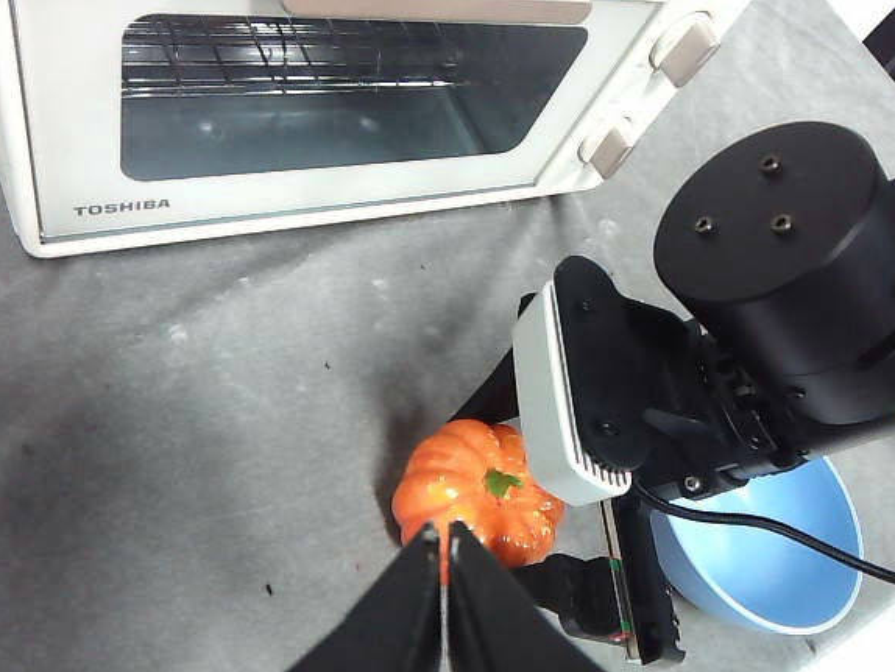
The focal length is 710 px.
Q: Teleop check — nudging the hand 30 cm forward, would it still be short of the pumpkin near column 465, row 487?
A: No.
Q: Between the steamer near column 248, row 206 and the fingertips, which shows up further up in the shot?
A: The steamer near column 248, row 206 is further up in the shot.
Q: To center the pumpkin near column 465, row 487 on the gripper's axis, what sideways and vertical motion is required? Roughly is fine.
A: Move the gripper 1 cm to the right and 9 cm down.
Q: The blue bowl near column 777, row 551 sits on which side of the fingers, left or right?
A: Hmm, right.
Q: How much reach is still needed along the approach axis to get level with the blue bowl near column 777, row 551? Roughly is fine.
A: 26 cm ahead.
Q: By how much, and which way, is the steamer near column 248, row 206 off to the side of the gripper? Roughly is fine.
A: 10 cm to the left or so.
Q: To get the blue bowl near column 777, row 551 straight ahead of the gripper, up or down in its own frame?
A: You'd move down.
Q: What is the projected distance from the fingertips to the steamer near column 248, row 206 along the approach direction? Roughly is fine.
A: Roughly 26 cm.
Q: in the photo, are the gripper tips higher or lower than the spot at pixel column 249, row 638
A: The gripper tips are higher in the photo.
